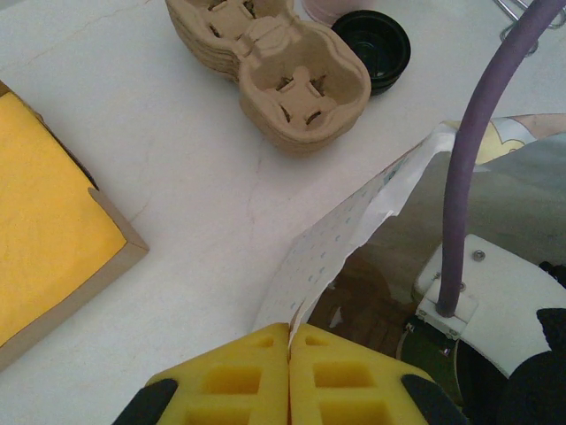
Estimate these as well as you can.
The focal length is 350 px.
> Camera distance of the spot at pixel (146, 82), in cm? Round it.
~38 cm
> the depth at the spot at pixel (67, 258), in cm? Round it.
~31 cm
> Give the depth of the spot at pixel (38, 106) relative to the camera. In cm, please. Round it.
~36 cm
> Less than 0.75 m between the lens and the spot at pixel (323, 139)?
Yes
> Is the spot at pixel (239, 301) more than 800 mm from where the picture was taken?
No
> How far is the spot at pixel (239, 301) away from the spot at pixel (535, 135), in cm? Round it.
~28 cm
